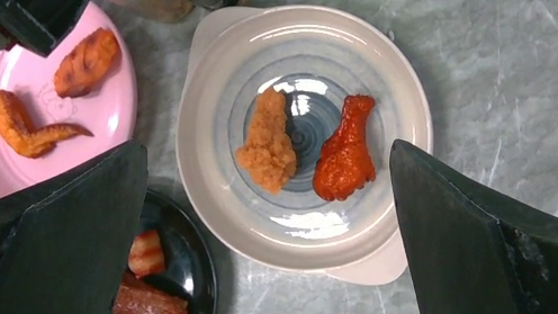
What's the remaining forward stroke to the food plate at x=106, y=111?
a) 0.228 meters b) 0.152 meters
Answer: b
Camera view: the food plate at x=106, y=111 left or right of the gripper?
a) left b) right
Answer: a
